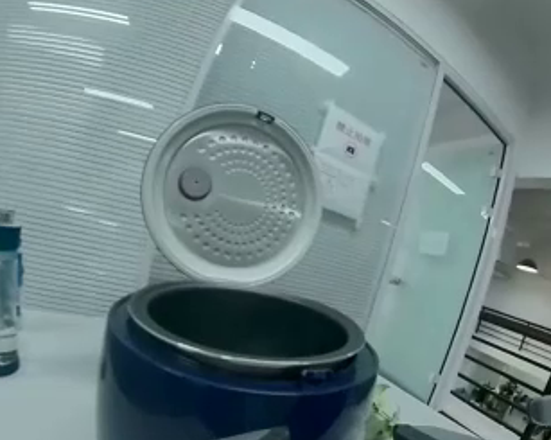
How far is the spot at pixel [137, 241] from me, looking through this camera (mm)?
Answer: Along the camera's viewing axis, the spot at pixel [137, 241] is 997 millimeters out.
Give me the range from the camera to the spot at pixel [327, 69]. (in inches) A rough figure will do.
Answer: Measured from the camera, the spot at pixel [327, 69] is 48 inches away.
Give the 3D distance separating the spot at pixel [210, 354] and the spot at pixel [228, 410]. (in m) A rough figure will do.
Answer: Taking depth into account, the spot at pixel [210, 354] and the spot at pixel [228, 410] are 0.04 meters apart.
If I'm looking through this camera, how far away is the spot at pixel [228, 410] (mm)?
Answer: The spot at pixel [228, 410] sits 134 millimeters from the camera.
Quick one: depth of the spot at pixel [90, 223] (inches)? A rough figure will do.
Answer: In this image, the depth of the spot at pixel [90, 223] is roughly 37 inches.
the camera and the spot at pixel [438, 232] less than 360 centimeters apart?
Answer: yes
